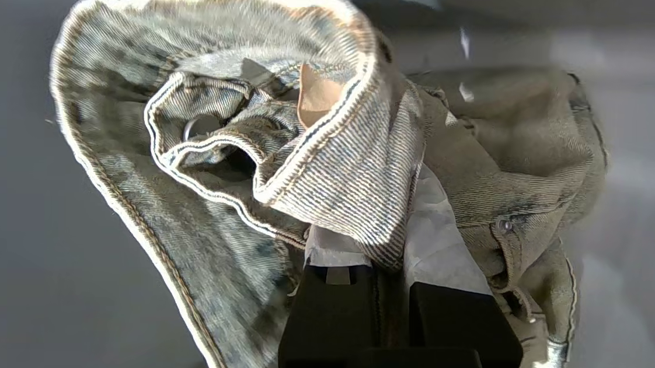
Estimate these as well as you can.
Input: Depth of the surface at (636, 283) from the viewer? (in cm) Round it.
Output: 21 cm
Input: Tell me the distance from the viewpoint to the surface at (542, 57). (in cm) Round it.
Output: 20 cm
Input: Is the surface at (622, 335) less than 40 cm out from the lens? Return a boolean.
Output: True
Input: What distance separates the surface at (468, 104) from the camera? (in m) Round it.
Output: 0.21 m
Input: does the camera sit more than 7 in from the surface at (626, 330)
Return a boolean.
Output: True
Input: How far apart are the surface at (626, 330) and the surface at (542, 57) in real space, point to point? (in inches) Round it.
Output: 7 in
